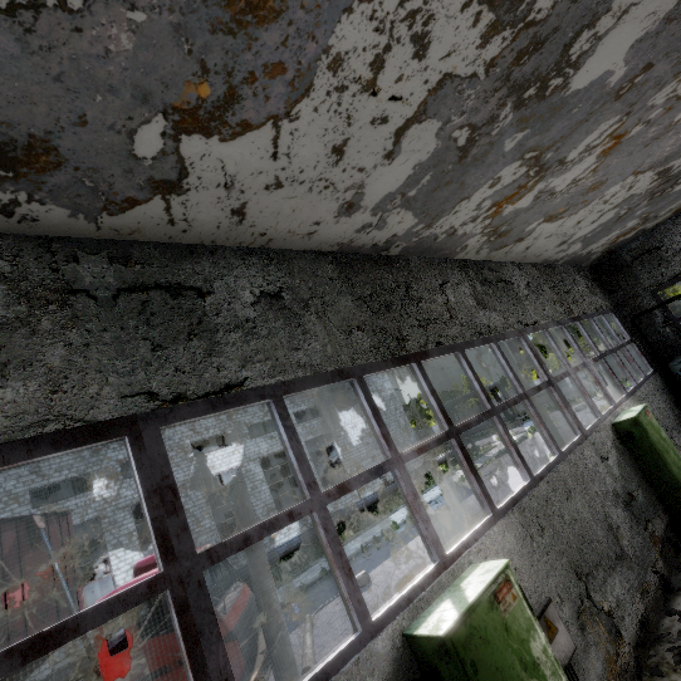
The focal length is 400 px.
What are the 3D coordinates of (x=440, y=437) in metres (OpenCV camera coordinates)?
(1.33, 1.32, 5.50)

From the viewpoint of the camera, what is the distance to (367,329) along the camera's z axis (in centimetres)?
562

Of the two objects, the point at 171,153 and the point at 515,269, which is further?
the point at 515,269

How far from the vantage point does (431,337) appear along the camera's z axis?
257 inches

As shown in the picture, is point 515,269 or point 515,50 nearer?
point 515,50

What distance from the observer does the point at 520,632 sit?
3.99 m

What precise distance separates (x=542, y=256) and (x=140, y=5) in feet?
37.4

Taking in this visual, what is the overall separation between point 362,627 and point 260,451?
1087 inches

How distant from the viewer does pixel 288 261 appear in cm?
531

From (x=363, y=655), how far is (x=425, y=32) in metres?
5.23

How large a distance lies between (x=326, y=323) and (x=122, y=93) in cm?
316

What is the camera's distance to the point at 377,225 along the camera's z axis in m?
5.91

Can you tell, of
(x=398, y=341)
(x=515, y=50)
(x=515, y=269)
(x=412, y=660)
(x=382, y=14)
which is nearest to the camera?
(x=382, y=14)

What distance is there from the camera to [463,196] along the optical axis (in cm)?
624

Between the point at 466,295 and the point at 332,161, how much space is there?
4.69 meters

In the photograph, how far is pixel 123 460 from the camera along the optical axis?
24.0 meters

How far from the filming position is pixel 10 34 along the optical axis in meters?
2.17

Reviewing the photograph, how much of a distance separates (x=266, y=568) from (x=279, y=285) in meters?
6.72

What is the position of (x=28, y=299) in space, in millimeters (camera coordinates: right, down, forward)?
(-2535, -331, 3138)

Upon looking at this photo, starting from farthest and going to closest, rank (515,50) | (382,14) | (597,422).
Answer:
(597,422), (515,50), (382,14)

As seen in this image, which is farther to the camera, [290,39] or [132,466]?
[132,466]

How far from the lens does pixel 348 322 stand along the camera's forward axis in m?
5.45

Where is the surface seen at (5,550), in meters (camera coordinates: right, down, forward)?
(-6.69, 4.20, 7.68)
